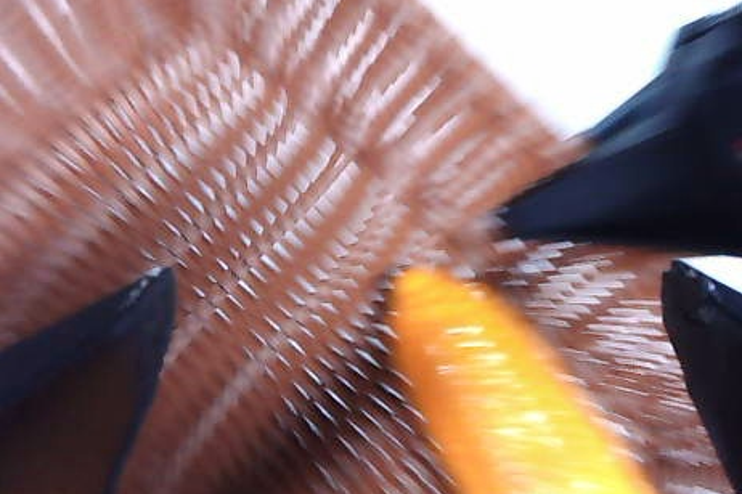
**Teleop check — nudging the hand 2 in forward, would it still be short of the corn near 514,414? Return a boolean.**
true

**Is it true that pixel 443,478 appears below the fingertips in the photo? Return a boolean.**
True.

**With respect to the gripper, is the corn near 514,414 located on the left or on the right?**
From what I can see, right.

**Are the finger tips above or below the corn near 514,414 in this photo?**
In the photo, the finger tips are above the corn near 514,414.

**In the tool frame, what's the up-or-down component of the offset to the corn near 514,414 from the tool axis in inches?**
Offset is 3.3 in down.

